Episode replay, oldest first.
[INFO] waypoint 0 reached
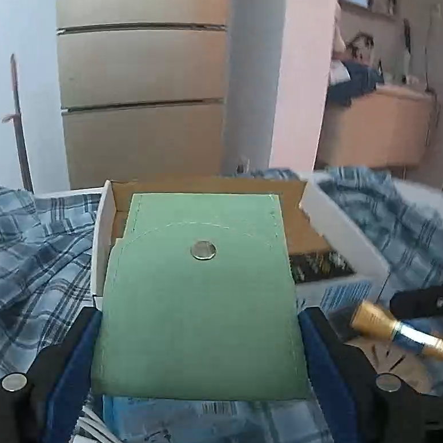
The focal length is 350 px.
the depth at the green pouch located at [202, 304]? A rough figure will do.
Around 117 millimetres.
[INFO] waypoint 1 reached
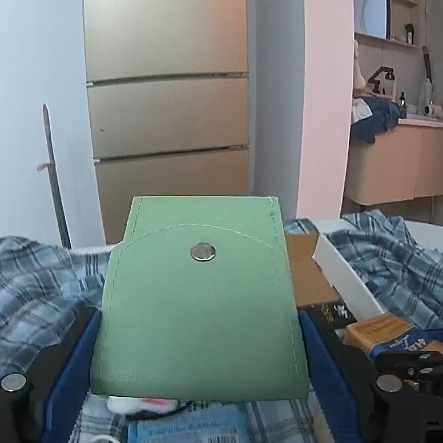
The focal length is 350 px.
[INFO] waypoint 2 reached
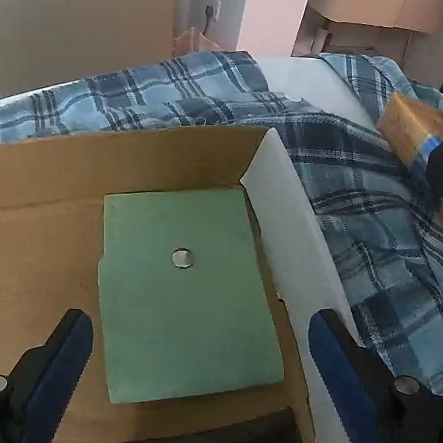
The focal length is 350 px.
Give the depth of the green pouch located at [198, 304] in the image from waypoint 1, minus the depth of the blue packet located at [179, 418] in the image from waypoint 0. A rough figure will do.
-53 millimetres.
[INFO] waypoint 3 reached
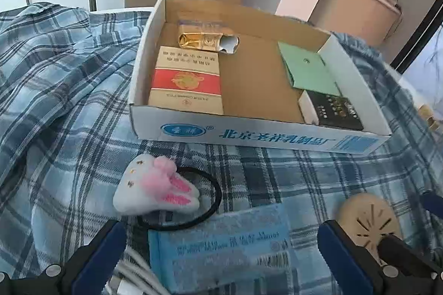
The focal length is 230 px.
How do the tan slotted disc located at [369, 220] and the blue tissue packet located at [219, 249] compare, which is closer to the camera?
The blue tissue packet.
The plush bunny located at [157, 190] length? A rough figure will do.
Around 47 millimetres.
